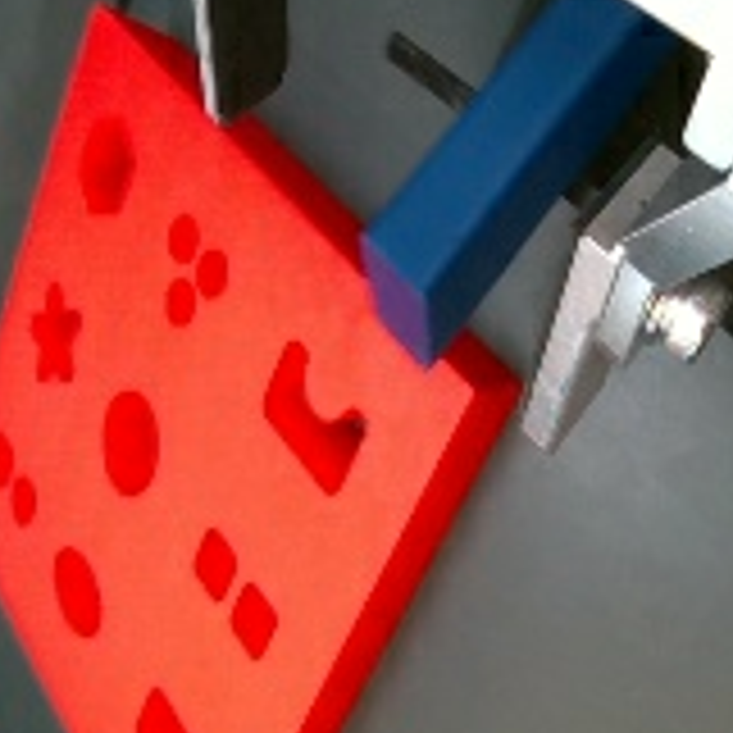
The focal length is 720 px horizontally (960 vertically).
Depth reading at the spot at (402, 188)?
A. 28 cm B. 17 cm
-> B. 17 cm
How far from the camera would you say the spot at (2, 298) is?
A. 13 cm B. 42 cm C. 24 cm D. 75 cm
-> B. 42 cm
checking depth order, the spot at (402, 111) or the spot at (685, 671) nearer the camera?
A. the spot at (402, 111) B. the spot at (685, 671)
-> B. the spot at (685, 671)
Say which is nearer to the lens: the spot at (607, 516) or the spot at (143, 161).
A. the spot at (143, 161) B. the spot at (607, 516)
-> B. the spot at (607, 516)
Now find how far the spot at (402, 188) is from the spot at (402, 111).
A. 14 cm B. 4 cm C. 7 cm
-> A. 14 cm
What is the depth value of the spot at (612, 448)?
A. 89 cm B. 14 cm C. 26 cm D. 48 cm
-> C. 26 cm
